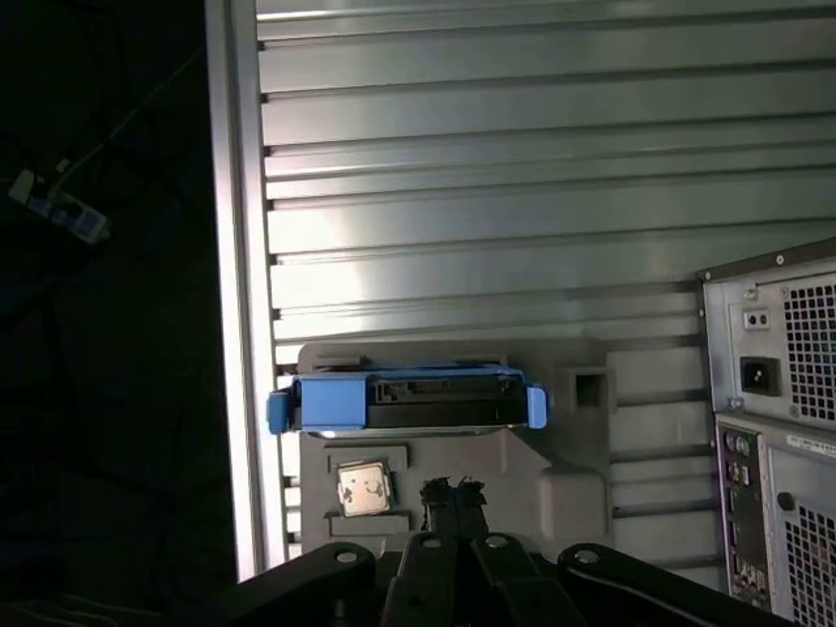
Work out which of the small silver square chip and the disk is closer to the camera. The disk.
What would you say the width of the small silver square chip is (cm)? 3.6 cm.
